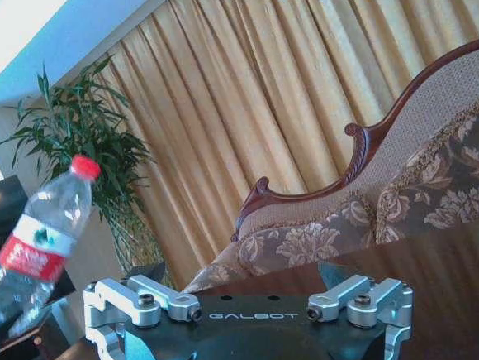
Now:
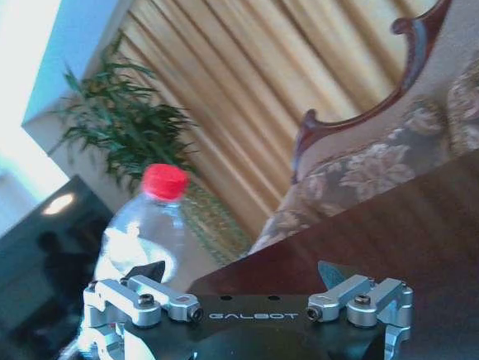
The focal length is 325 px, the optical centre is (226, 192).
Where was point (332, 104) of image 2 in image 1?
[284, 178]
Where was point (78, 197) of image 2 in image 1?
[4, 199]
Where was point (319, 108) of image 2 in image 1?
[271, 178]
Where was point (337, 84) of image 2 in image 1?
[292, 161]
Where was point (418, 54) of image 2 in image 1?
[361, 156]
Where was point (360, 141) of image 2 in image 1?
[300, 217]
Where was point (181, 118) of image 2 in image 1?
[142, 151]
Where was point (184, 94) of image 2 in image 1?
[151, 130]
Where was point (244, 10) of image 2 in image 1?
[227, 74]
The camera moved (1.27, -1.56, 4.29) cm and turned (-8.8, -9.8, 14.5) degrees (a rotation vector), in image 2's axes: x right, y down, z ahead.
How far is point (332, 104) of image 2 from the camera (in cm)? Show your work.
In image 1: (284, 178)
Lens distortion: small
Corrected for the turn = (284, 178) rotated by (8.8, 9.8, -14.5) degrees = (333, 103)
Shift in x = 333 - 332 = 1 px, too small to triangulate
Depth ≈ 216.8 cm
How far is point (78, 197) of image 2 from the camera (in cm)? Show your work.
In image 1: (4, 199)
Lens distortion: small
Corrected for the turn = (4, 199) rotated by (8.8, 9.8, -14.5) degrees = (80, 195)
Shift in x = 80 - 78 = 2 px, too small to triangulate
Depth ≈ 241.4 cm
